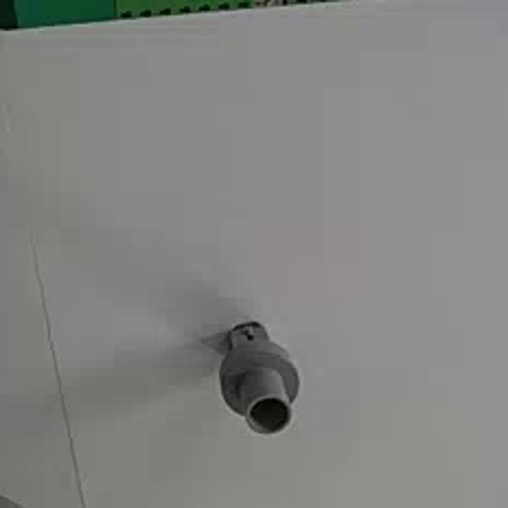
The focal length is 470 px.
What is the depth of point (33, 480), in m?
0.524
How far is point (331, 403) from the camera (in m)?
0.509
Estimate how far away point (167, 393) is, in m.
0.497
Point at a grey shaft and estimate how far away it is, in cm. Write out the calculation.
Pixel: (261, 388)
Opposite edges: (256, 371), (276, 431)
Apparent size = √((276 - 256)² + (431 - 371)²) = 63 px
Actual size ≈ 5.2 cm
Depth = focal length × actual size / apparent size = 470 × 5.2 / 63 = 38.8 cm
